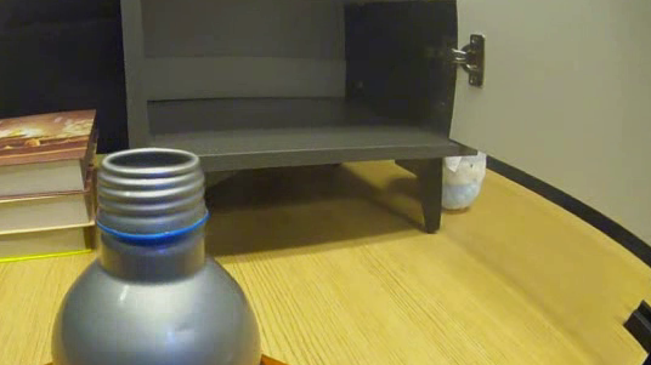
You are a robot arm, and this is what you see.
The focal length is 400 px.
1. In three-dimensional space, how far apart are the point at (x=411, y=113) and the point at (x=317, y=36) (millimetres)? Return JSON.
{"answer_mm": 218}
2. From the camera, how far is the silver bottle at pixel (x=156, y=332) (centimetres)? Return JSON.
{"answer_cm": 8}
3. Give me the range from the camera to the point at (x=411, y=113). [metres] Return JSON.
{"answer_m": 0.52}
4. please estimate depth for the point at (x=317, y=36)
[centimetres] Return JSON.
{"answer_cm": 60}
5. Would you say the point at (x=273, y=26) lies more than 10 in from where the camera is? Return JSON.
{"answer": true}
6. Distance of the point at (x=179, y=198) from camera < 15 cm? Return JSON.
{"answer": true}
